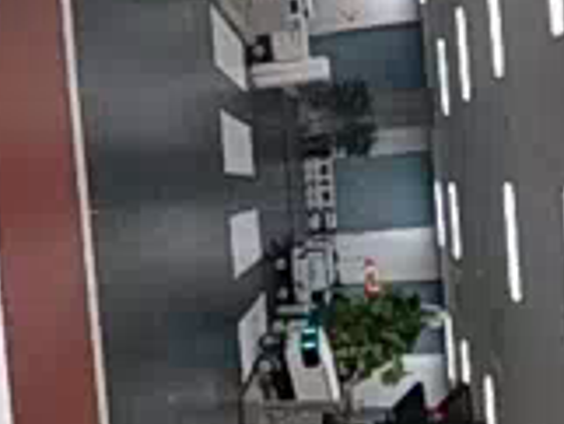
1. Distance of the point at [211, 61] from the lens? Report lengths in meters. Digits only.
6.59
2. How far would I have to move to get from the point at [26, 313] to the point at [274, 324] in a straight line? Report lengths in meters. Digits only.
6.35
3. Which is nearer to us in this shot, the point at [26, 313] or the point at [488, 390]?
point at [26, 313]
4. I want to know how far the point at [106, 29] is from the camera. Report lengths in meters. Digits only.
3.71
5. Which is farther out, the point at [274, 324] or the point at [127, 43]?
point at [274, 324]
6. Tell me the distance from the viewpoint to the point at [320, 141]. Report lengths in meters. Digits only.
10.34
